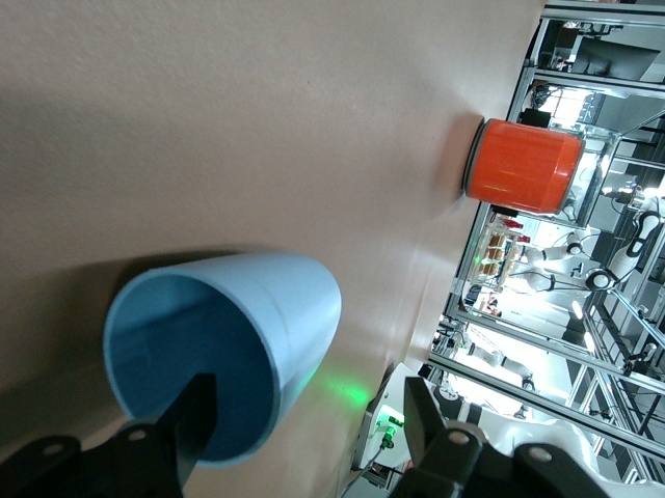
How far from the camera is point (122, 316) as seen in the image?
155mm

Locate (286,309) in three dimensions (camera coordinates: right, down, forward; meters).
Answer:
(-0.020, 0.023, 0.164)

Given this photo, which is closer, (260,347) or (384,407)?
(260,347)

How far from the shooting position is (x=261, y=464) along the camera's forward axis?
1.137ft

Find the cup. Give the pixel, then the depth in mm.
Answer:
(260, 311), 145 mm

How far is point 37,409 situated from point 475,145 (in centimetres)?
88.0

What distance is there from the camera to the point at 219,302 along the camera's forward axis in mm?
207

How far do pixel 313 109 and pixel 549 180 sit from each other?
0.734m

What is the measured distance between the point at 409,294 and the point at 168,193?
2.037ft

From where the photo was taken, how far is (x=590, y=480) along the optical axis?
9.4cm

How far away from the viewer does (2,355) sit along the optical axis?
0.126 meters

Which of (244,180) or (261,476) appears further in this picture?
(261,476)

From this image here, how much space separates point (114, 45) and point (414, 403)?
0.497 feet

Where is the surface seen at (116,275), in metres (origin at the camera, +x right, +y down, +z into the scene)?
(-0.085, 0.009, 0.155)

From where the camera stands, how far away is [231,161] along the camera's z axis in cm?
19.4

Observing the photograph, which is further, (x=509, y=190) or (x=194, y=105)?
(x=509, y=190)

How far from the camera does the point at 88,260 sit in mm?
143

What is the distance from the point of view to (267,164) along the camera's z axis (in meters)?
0.221
